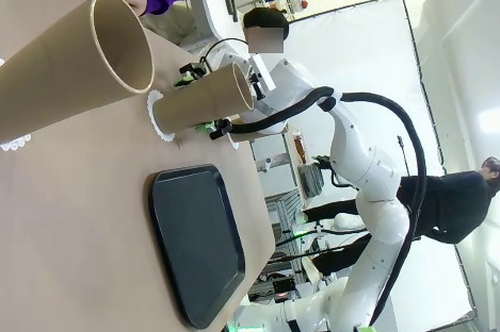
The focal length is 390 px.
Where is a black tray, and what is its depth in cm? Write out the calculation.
Location: (191, 212)
Edge pixels: (179, 169), (219, 310)
Size in pixels = √((219 - 179)² + (310 - 169)²) = 147 px
Actual size ≈ 26.4 cm
Depth = focal length · actual size / size in pixels = 390 · 26.4 / 147 = 70.0 cm
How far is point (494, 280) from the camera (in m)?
3.313
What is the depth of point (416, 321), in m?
3.189
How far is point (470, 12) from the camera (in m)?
2.859
